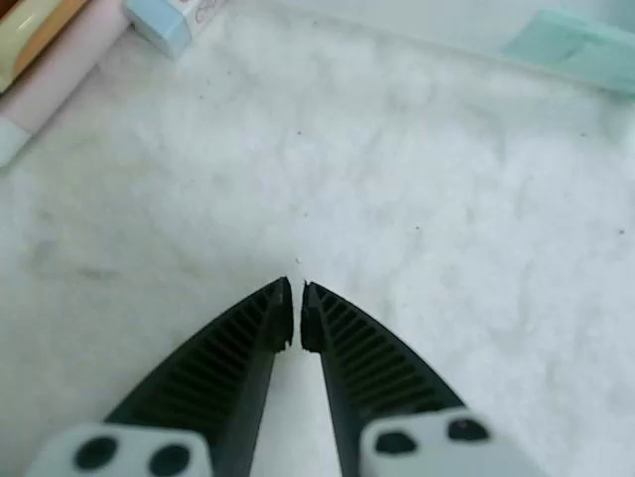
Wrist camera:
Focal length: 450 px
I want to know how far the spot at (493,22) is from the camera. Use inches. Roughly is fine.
roughly 6 in
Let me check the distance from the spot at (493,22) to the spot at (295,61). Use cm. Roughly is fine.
roughly 7 cm
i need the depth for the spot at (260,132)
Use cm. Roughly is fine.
roughly 14 cm
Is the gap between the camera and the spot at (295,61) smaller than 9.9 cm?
no
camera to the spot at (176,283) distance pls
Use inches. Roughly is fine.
roughly 5 in
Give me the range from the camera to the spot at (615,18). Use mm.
roughly 152 mm
